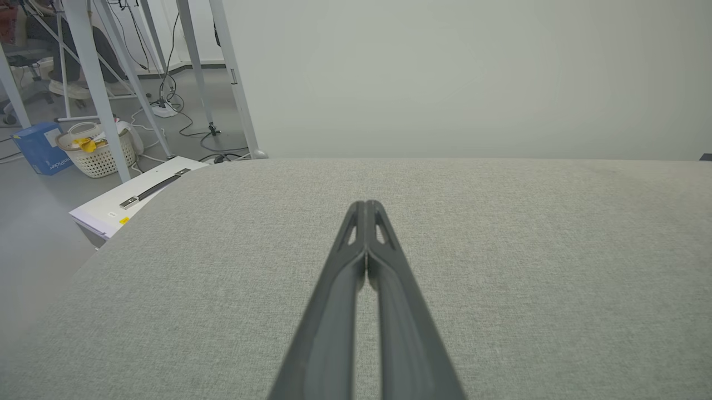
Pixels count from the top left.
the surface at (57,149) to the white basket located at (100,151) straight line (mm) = 320
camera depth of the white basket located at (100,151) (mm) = 982
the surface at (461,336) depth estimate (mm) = 203
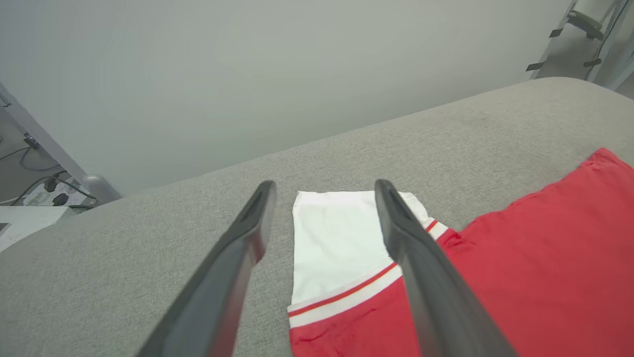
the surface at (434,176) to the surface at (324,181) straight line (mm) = 124
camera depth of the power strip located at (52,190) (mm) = 737
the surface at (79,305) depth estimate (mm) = 206
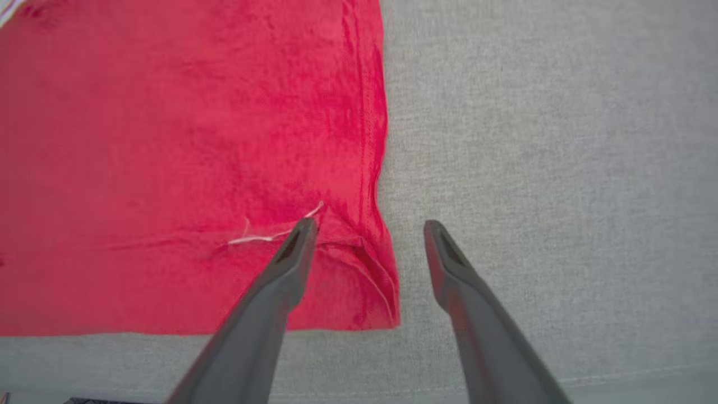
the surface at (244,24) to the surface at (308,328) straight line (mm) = 188
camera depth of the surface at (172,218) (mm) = 158
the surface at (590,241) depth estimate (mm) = 145
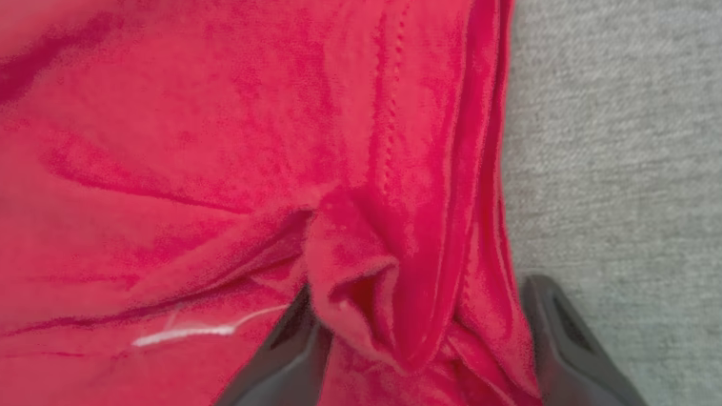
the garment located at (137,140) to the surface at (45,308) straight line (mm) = 50
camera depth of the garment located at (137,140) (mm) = 120
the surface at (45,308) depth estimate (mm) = 125
